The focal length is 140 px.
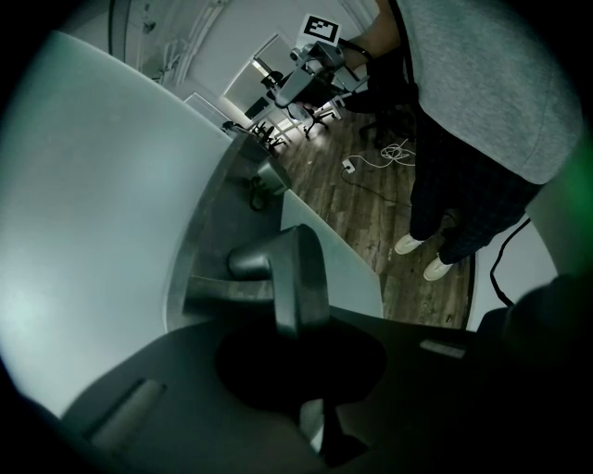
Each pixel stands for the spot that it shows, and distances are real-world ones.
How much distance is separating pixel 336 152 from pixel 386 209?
102.4cm

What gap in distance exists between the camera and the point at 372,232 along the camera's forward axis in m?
0.964

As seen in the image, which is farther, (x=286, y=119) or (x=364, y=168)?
(x=286, y=119)

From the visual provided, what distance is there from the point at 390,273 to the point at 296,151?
7.225 ft

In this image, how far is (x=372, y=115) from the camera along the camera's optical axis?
1.405m

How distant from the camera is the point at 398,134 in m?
1.075

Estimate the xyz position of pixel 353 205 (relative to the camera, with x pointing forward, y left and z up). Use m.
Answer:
(1.147, -0.493, 0.244)

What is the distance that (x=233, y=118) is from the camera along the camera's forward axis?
2734 millimetres

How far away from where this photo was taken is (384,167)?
42.74 inches

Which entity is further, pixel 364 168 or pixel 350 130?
pixel 350 130

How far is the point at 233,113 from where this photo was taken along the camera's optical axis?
2.693 metres

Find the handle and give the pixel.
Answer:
[299,277]

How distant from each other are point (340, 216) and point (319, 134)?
161.8cm

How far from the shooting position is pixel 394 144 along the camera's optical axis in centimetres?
107.6

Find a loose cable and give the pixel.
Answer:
(394, 151)

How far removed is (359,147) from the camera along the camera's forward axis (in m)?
1.342

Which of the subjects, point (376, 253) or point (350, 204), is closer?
point (376, 253)

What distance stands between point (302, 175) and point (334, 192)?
644 mm

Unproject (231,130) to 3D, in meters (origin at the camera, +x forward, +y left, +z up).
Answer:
(2.107, 1.219, 1.944)
